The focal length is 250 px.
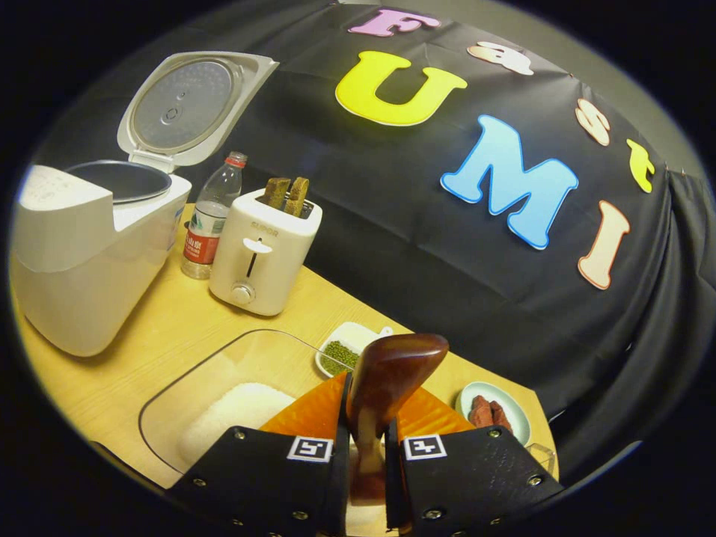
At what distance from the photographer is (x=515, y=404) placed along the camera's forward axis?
32.7 centimetres

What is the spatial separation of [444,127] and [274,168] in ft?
1.45

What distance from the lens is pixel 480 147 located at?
0.46 meters

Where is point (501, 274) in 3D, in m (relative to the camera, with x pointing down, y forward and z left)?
(0.016, 0.521, -0.353)

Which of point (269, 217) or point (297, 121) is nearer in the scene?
point (269, 217)

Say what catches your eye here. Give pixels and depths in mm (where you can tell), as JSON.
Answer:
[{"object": "rice cooker", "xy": [87, 253]}, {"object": "wooden spoon", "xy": [390, 381], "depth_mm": 71}, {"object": "table", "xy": [132, 373]}]

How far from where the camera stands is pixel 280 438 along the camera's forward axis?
0.06 metres

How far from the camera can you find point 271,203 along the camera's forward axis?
1.009ft

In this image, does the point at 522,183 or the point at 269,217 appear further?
the point at 522,183

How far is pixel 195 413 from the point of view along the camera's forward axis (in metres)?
0.15

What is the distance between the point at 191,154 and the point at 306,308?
34.0cm

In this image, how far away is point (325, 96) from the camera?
0.48 m

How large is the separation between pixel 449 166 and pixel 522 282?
1.223 feet

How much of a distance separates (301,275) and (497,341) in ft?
1.79

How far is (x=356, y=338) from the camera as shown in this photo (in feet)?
1.19

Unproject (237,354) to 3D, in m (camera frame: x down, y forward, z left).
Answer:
(0.116, 0.246, 0.145)

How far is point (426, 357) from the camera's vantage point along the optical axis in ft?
0.22
